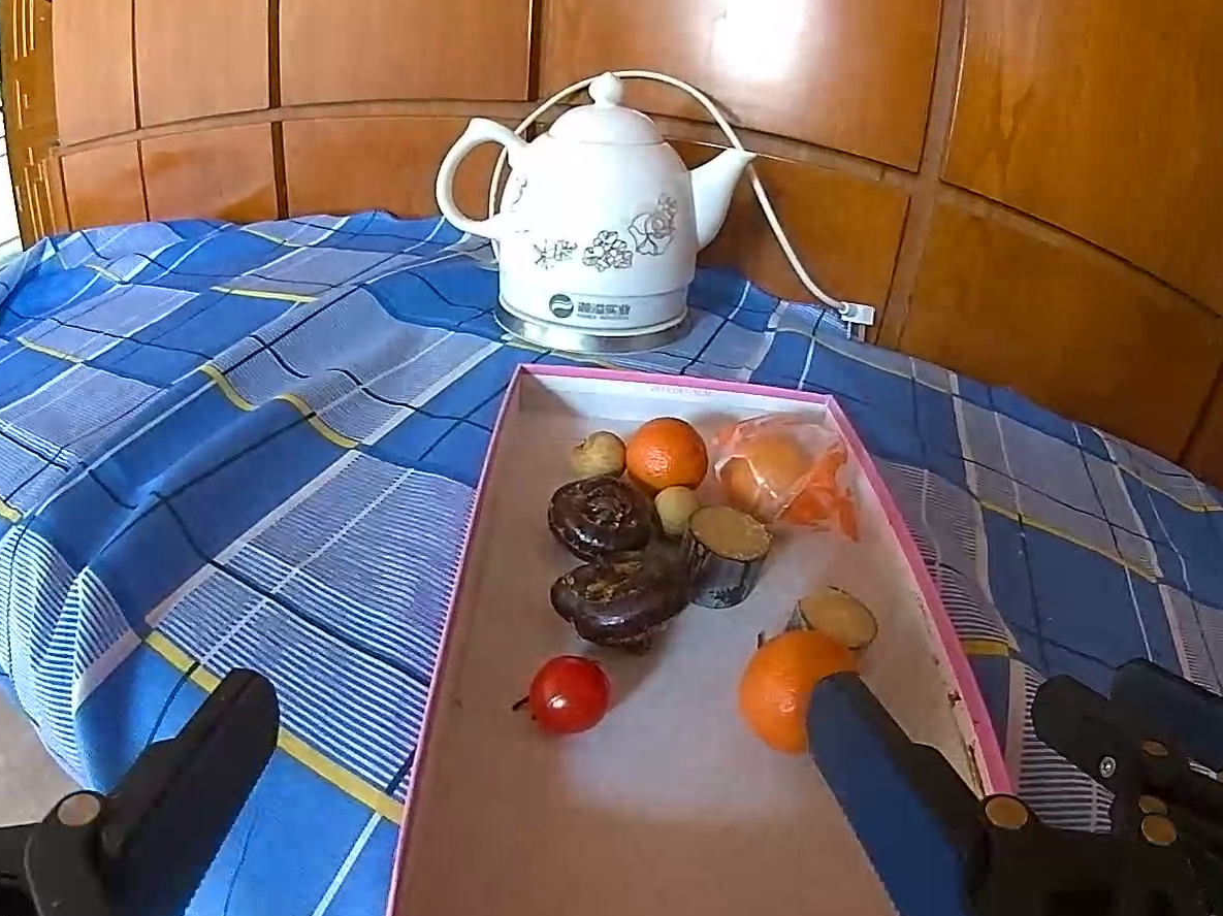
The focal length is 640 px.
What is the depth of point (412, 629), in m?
0.235
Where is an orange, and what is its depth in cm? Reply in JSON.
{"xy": [778, 682], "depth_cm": 18.2}
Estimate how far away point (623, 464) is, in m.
0.299
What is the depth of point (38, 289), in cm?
56.1
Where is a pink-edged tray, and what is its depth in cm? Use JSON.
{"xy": [646, 850], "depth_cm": 16.9}
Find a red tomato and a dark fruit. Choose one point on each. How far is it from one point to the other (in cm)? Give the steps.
Red tomato: pixel (572, 687), depth ≈ 19.3 cm
Dark fruit: pixel (594, 515), depth ≈ 25.7 cm
Gap in the image plane ≈ 5.3 cm
Depth gap = 25.7 - 19.3 = 6.4 cm
Distance = √(gap in the image plane² + depth gap²) = √(5.3² + 6.4²) = 8.3 cm
